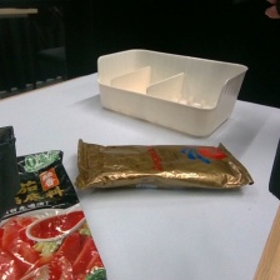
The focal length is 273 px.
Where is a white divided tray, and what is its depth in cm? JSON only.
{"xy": [178, 89], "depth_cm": 52.0}
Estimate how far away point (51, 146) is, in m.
0.39
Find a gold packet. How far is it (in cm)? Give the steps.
Pixel: (154, 165)
Opposite edges: (78, 165), (248, 170)
Span in pixels = sqrt((248 - 78)^2 + (170 - 165)^2) = 170 px
Physical span ≈ 19.2 cm
Distance from the camera = focal length * physical span / span in pixels = 273 * 19.2 / 170 = 30.8 cm
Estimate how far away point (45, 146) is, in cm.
38.5
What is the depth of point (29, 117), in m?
0.47
